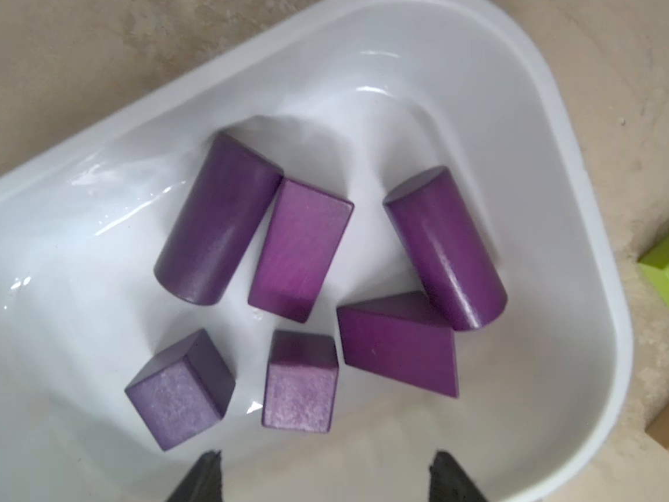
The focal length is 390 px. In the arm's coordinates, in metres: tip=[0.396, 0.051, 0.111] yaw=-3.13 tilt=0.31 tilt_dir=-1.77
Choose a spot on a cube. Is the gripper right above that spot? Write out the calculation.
Cube: at (301, 381)
Going straight down, the gripper lands at: (317, 343)
Gap right in the picture ≈ -0.007 m
Gap up in the picture ≈ -0.010 m
Picture right, in the arm's axes = (cos(yaw), sin(yaw)) = (cos(-3.13), sin(-3.13)) = (-1.000, -0.012)
Picture up, in the arm's axes = (-sin(yaw), cos(yaw)) = (0.012, -1.000)
Move = gap right · picture right + gap up · picture up = -0.007 · (-1.000, -0.012) + (-0.010) · (0.012, -1.000) = (0.007, 0.010) m
New position = tip + move = (0.396, 0.051) + (0.007, 0.010) = (0.403, 0.061) m
Distance to move = √(0.007² + 0.010²) = 0.012 m
Lined up (within 0.02 m)? 0.012 < 0.02, so yes
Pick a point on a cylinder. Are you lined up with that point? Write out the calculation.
Cylinder: at (217, 219)
Going straight down, the gripper lands at: (317, 343)
Gap right in the picture ≈ -0.037 m
Gap up in the picture ≈ 0.051 m
Picture right, in the arm's axes = (cos(yaw), sin(yaw)) = (cos(-3.13), sin(-3.13)) = (-1.000, -0.012)
Picture up, in the arm's axes = (-sin(yaw), cos(yaw)) = (0.012, -1.000)
Move = gap right · picture right + gap up · picture up = -0.037 · (-1.000, -0.012) + 0.051 · (0.012, -1.000) = (0.038, -0.051) m
New position = tip + move = (0.396, 0.051) + (0.038, -0.051) = (0.434, 0.000) m
Distance to move = √(0.038² + (-0.051)²) = 0.064 m
Lined up (within 0.02 m)? 0.064 ≥ 0.02, so no
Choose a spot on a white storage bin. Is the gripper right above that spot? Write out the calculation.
White storage bin: at (574, 151)
Going straight down, the gripper lands at: (317, 343)
Gap right in the picture ≈ 0.072 m
Gap up in the picture ≈ 0.072 m
Picture right, in the arm's axes = (cos(yaw), sin(yaw)) = (cos(-3.13), sin(-3.13)) = (-1.000, -0.012)
Picture up, in the arm's axes = (-sin(yaw), cos(yaw)) = (0.012, -1.000)
Move = gap right · picture right + gap up · picture up = 0.072 · (-1.000, -0.012) + 0.072 · (0.012, -1.000) = (-0.071, -0.073) m
New position = tip + move = (0.396, 0.051) + (-0.071, -0.073) = (0.325, -0.022) m
Distance to move = √((-0.071)² + (-0.073)²) = 0.102 m
Lined up (within 0.02 m)? 0.102 ≥ 0.02, so no
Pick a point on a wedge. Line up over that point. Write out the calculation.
Wedge: at (398, 341)
Going straight down, the gripper lands at: (317, 343)
Gap right in the picture ≈ 0.032 m
Gap up in the picture ≈ 0.005 m
Picture right, in the arm's axes = (cos(yaw), sin(yaw)) = (cos(-3.13), sin(-3.13)) = (-1.000, -0.012)
Picture up, in the arm's axes = (-sin(yaw), cos(yaw)) = (0.012, -1.000)
Move = gap right · picture right + gap up · picture up = 0.032 · (-1.000, -0.012) + 0.005 · (0.012, -1.000) = (-0.032, -0.005) m
New position = tip + move = (0.396, 0.051) + (-0.032, -0.005) = (0.364, 0.046) m
Distance to move = √((-0.032)² + (-0.005)²) = 0.032 m
Lined up already (within 0.02 m)? 0.032 ≥ 0.02, so no
